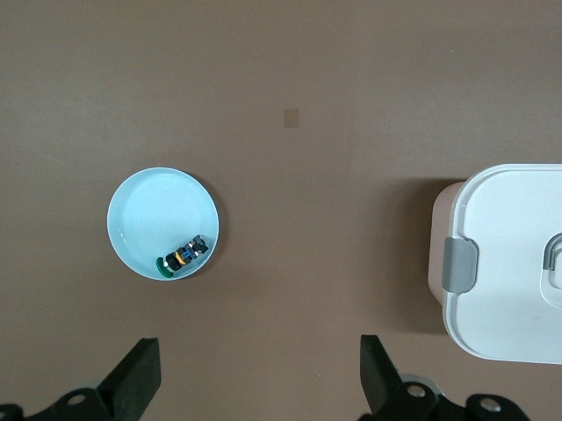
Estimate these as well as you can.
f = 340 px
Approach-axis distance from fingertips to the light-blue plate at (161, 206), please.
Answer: 400 mm or so.
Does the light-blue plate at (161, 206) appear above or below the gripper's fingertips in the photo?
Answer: In the photo, the light-blue plate at (161, 206) is above the gripper's fingertips.
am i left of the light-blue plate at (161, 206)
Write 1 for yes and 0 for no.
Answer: 0
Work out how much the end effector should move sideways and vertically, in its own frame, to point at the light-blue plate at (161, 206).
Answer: It's 192 mm to the left and 40 mm up in the gripper's frame.
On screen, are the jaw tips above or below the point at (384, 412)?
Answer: In the camera image, the jaw tips are above the point at (384, 412).
